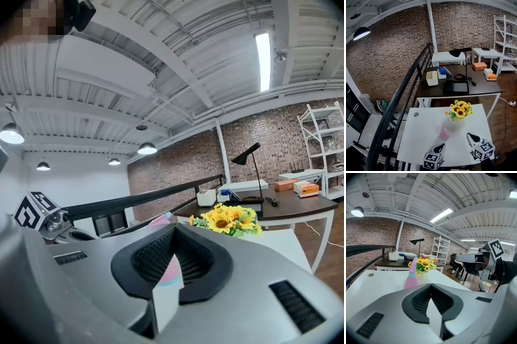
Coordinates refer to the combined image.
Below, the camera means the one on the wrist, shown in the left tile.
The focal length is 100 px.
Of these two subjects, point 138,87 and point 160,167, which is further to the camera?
point 160,167

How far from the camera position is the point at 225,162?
7.724 feet

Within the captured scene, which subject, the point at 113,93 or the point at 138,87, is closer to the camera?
the point at 138,87

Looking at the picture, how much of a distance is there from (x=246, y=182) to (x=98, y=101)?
11.970ft

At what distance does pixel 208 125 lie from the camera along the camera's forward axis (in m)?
2.753

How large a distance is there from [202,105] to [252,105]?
4.582ft

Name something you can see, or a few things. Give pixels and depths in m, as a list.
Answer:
- bottle [160, 218]: 0.273 m

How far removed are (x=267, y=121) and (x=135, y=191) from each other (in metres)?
5.991

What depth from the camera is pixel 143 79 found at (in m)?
1.276

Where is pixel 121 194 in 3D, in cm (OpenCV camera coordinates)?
(-262.4, 112.6, 491.6)

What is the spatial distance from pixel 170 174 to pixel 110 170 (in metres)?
3.204

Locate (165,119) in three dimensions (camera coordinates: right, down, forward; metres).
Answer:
(-0.212, -1.647, 3.000)

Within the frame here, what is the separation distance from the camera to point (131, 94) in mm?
1642

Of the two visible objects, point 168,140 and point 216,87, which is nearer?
point 216,87

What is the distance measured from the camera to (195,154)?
10.114ft

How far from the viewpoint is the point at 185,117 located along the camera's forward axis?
106.38 inches

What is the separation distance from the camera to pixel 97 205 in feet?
1.739

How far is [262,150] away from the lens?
6.179 ft
